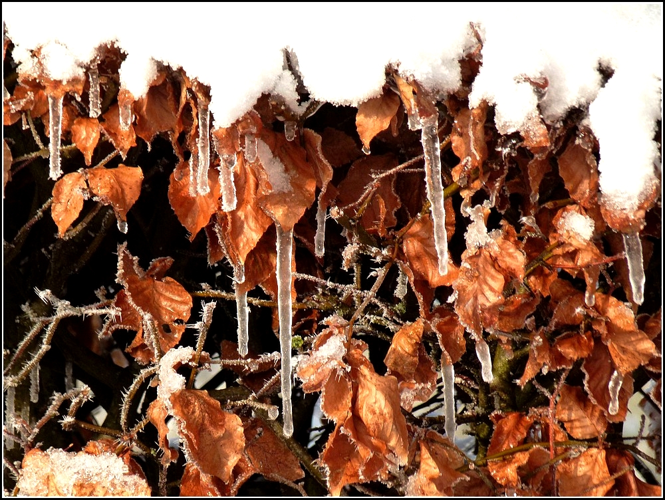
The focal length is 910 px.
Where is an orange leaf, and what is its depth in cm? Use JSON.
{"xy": [284, 179], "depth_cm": 61.9}
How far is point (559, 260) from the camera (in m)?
0.626
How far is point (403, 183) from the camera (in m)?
0.687
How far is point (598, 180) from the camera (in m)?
0.596
